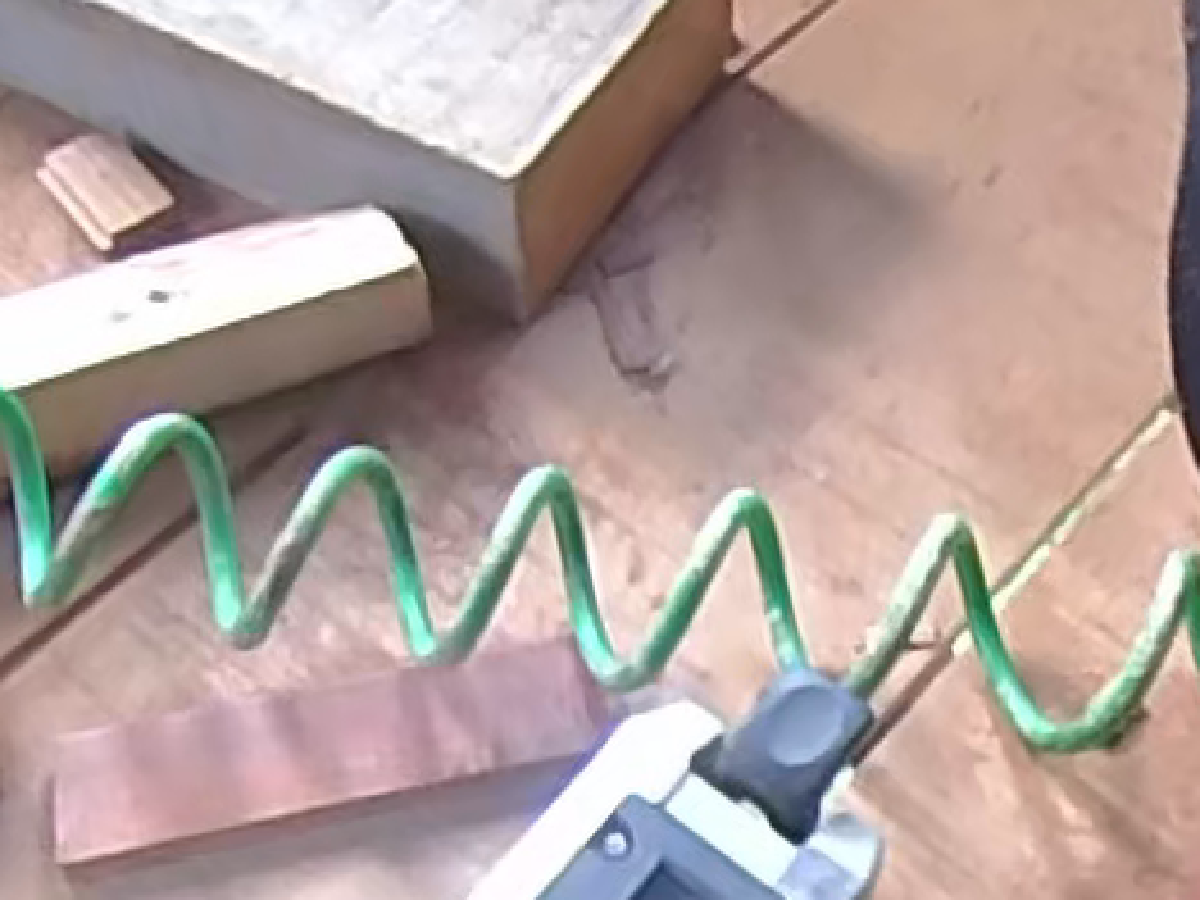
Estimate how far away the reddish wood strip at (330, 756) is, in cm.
50.8
